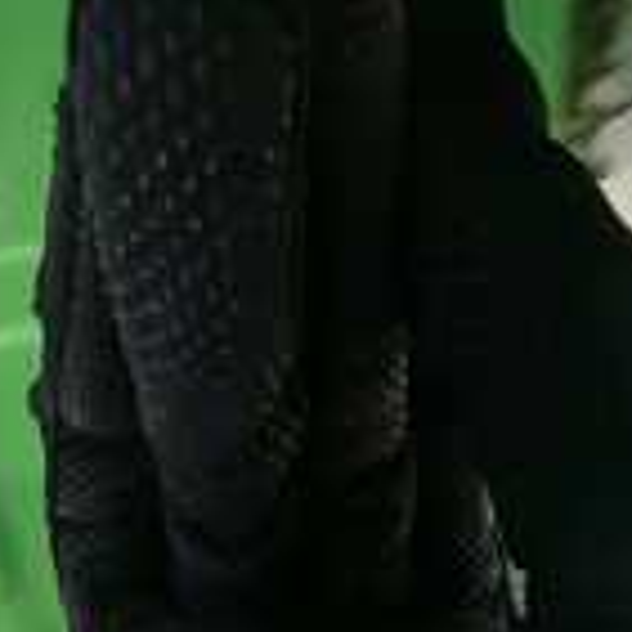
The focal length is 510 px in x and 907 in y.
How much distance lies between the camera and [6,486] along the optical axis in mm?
1192

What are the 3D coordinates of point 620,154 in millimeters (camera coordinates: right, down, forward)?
(1587, -476, 2761)

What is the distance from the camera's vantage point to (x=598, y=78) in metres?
2.744

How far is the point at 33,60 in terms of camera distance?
1.053 meters

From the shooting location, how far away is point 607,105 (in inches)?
108.23

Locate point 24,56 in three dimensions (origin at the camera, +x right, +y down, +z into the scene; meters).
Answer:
(-0.633, -0.318, 1.048)

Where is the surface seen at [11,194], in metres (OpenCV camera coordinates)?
(-0.687, -0.154, 1.086)

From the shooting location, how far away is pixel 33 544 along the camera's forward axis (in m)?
1.238

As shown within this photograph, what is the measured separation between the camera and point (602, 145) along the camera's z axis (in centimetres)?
281.1

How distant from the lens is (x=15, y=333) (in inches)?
44.83

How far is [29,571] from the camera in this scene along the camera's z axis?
1246 mm

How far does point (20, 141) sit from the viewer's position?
3.519 ft
